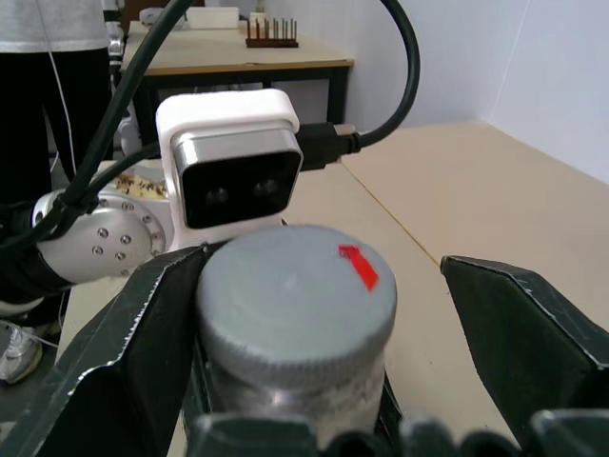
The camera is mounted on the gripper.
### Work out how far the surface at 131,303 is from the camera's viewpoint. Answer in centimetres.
6.5 cm.

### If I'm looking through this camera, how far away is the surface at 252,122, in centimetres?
12.0 cm.

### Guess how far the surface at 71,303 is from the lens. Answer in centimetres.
37.4 cm.

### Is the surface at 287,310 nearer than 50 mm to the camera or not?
No.

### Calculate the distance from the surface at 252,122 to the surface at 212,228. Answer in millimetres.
42 mm.

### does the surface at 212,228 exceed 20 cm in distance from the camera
No.

